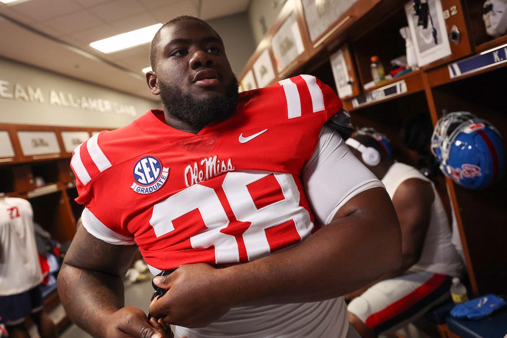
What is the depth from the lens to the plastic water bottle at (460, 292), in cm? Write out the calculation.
Opposite edges: (456, 277), (461, 303)
Physical span across the view ≈ 14.0 cm
Apparent span = √((461 - 456)² + (303 - 277)²) = 26 px
Focal length ≈ 330 px
Depth = focal length × physical span / apparent span = 330 × 14.0 / 26 = 177.7 cm
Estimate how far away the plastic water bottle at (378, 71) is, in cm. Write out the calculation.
Opposite edges: (373, 55), (378, 83)
Physical span across the view ≈ 18.0 cm
Apparent span = √((378 - 373)² + (83 - 55)²) = 28 px
Depth = focal length × physical span / apparent span = 330 × 18.0 / 28 = 212.1 cm
